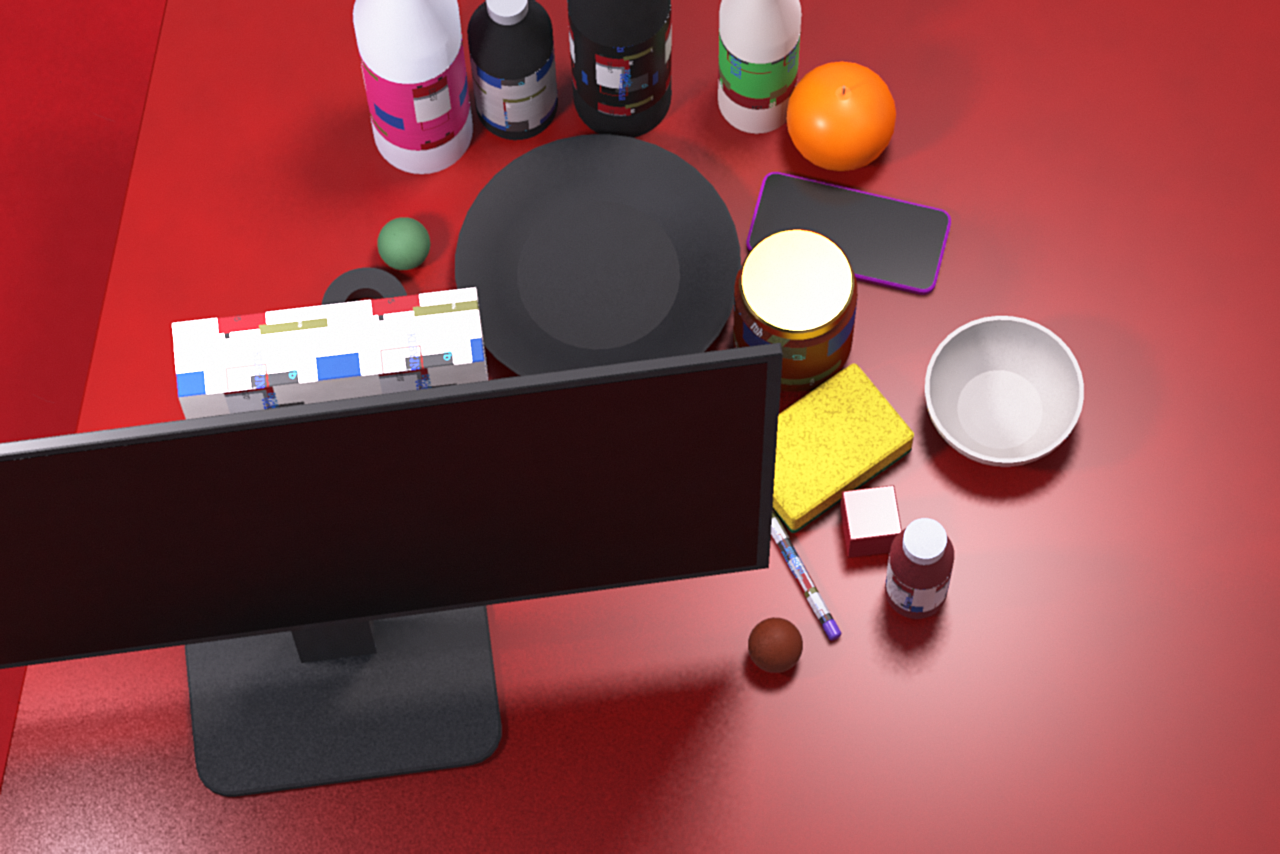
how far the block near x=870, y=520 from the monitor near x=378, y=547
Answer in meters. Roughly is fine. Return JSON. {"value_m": 0.4}
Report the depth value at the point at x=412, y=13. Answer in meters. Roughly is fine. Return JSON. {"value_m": 2.6}
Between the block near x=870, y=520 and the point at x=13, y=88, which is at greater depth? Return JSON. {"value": "point at x=13, y=88"}
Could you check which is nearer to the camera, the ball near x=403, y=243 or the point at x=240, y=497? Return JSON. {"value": "point at x=240, y=497"}
